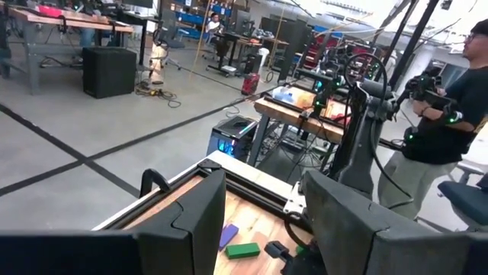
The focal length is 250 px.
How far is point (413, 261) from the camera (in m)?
0.048
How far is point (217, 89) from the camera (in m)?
4.837
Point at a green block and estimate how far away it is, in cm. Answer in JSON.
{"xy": [238, 251], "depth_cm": 54.1}
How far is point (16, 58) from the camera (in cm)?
330.4
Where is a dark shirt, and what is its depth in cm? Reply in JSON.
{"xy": [438, 145], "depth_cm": 126.9}
